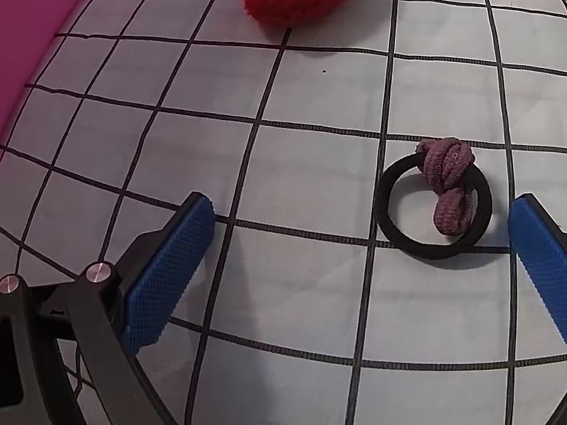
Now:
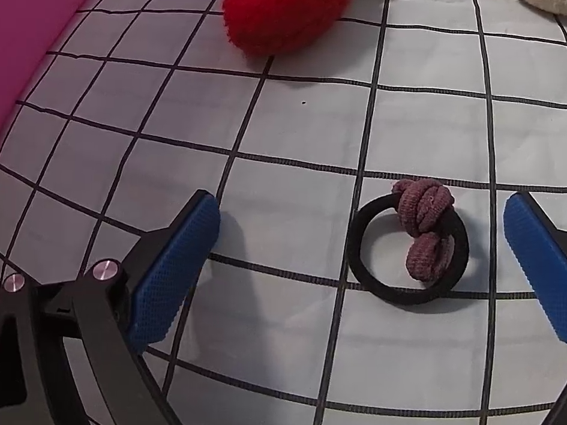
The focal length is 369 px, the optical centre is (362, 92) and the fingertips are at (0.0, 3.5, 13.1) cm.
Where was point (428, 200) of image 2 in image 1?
[452, 157]
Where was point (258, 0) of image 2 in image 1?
out of view
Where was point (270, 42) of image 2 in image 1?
[290, 13]
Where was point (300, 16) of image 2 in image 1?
out of view
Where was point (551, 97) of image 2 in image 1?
[556, 66]
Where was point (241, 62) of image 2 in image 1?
[259, 35]
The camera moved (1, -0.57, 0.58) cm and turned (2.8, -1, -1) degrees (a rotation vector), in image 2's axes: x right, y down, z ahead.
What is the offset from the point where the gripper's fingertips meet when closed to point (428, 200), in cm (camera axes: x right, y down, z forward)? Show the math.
Same point in image 1: (452, 157)
Lens distortion: small
Without the rotation = (452, 157) rotated by (-2.8, 1, 1) degrees = (458, 178)
Disparity in x = 458 − 428 = 30 px
Pixels from centre = 458 − 362 = 96 px
Depth = (focal length × move right − pixels from centre × move ahead) / disparity = (369 × 1 − 96 × 0.58) / 30 = (369 − 55.68) / 30 = 313.32 / 30 = 10.4 cm
Right of the camera ≈ 1.9 cm
Down from the camera ≈ 3.2 cm
From the fingertips = (right, down, depth) − fingertips = (1.9, 3.2, 10.4) − (0.0, 3.5, 13.1) = (1.9, -0.3, -2.7) cm
Between the fingers? maybe
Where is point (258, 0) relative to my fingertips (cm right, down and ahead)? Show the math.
Same point in image 1: out of view, so can't triangulate
Depth by eye ≈ 13.8 cm
Right of the camera ≈ -4.1 cm
Down from the camera ≈ -3.6 cm
From the fingertips = (right, down, depth) − fingertips = (-4.1, -3.6, 13.8) − (0.0, 3.5, 13.1) = (-4.1, -7.1, 0.7) cm
Between the fingers? no
